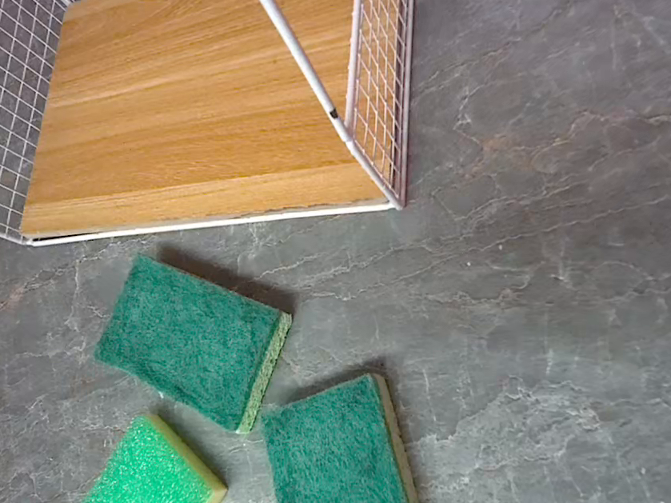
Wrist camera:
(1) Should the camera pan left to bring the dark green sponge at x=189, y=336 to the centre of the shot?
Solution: yes
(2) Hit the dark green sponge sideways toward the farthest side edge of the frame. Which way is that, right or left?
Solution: right
